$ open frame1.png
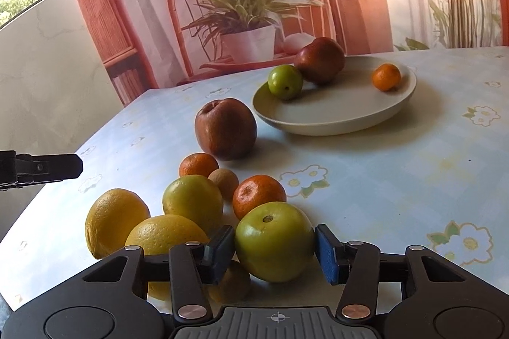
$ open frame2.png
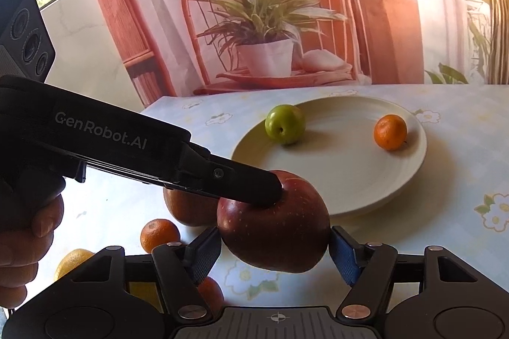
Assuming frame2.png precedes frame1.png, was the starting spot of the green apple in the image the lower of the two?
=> no
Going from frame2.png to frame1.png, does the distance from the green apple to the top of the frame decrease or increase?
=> increase
